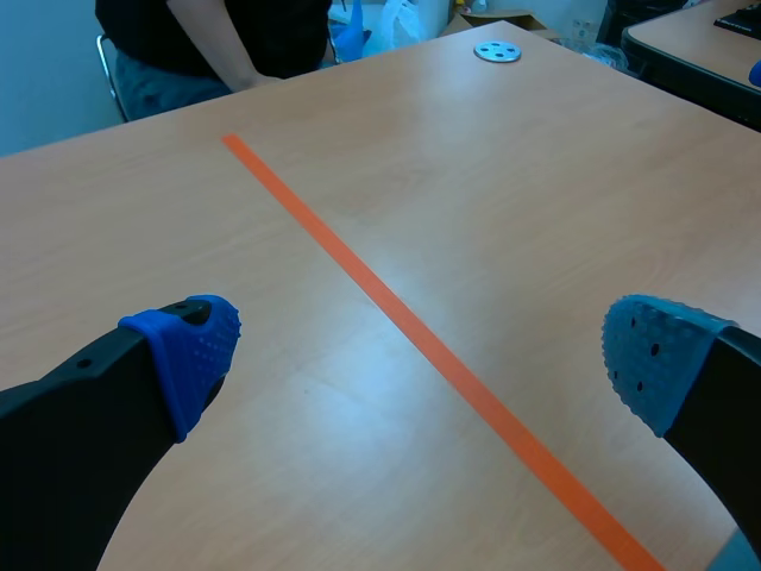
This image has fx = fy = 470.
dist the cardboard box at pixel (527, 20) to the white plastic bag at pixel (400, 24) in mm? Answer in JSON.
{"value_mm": 682}
